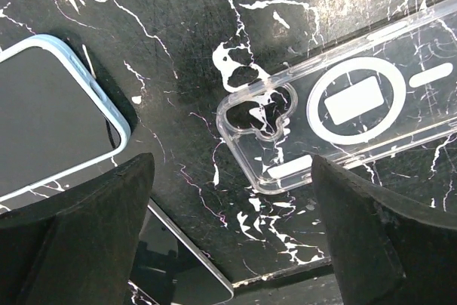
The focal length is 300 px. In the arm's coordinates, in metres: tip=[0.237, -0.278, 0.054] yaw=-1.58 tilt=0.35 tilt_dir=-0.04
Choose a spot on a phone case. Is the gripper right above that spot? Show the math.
Phone case: pixel (396, 89)
Going straight down, the gripper lands at: (231, 127)
Offset right in the image ~ 0.093 m
Offset up in the image ~ 0.027 m
Image right, in the arm's axes = (cos(yaw), sin(yaw)) = (cos(-1.58), sin(-1.58)) = (-0.009, -1.000)
Image up, in the arm's axes = (-sin(yaw), cos(yaw)) = (1.000, -0.009)
Move = offset right * image right + offset up * image up = 0.093 * (-0.009, -1.000) + 0.027 * (1.000, -0.009) = (0.026, -0.093) m
New position = tip + move = (0.237, -0.278) + (0.026, -0.093) = (0.263, -0.371) m
Distance to move = sqrt(0.026**2 + (-0.093)**2) = 0.097 m
Lined up (within 0.02 m)? 0.097 >= 0.02, so no
